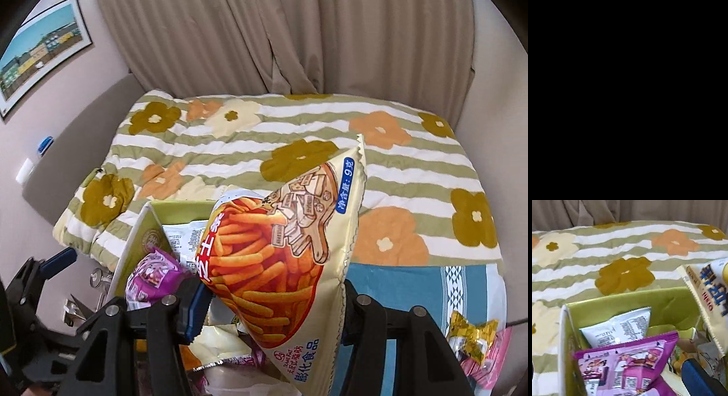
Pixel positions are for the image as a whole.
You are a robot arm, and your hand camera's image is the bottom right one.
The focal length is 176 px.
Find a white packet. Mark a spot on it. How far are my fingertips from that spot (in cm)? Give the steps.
Where the fingertips would meet: at (606, 356), depth ≈ 13.1 cm
White packet: at (622, 328), depth ≈ 26.9 cm
Ahead = object depth - fingertip depth = 26.9 - 13.1 = 13.8 cm
Right of the fingertips ≈ 2.5 cm
Down from the fingertips ≈ -0.7 cm
Total distance = √(ahead² + right² + down²) = √(13.8² + 2.5² + (-0.7)²) = 14.0 cm
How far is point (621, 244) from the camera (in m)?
0.968
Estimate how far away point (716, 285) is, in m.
0.172
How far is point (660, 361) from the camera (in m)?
0.189
